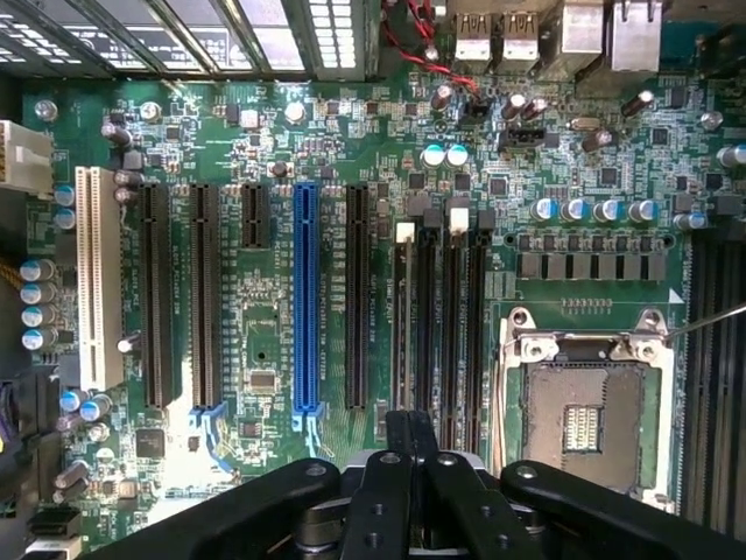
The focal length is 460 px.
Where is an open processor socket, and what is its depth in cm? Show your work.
Location: (581, 411)
Endpoints: (494, 408), (673, 409)
Size in the image = sqrt((673 - 494)**2 + (409 - 408)**2) = 179 px
Real size ~ 7.7 cm
Depth = focal length * real size / size in the image = 460 * 7.7 / 179 = 19.8 cm
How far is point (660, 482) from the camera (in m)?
0.194
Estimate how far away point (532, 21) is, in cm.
16.7
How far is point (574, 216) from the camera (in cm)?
18.1
